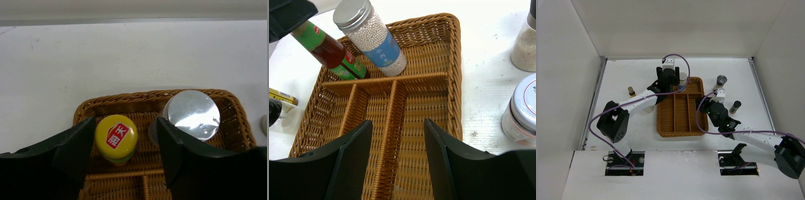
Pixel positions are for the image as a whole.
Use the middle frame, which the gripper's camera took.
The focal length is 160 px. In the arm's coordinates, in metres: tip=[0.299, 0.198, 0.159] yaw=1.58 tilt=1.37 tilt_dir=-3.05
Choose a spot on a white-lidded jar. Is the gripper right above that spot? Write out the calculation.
White-lidded jar: at (523, 110)
Spot straight below the gripper: (433, 149)
Gap right in the picture ≈ 0.110 m
Gap up in the picture ≈ 0.010 m
Picture right, in the arm's axes = (cos(yaw), sin(yaw)) = (cos(1.58), sin(1.58)) = (-0.009, 1.000)
Picture up, in the arm's axes = (-sin(yaw), cos(yaw)) = (-1.000, -0.009)
Move = gap right * picture right + gap up * picture up = 0.110 * (-0.009, 1.000) + 0.010 * (-1.000, -0.009) = (-0.011, 0.110) m
Target = tip + move = (0.299, 0.198) + (-0.011, 0.110) = (0.288, 0.308) m
Distance to move = sqrt((-0.011)^2 + 0.110^2) = 0.111 m
Lined up (within 0.02 m)? 0.111 >= 0.02, so no
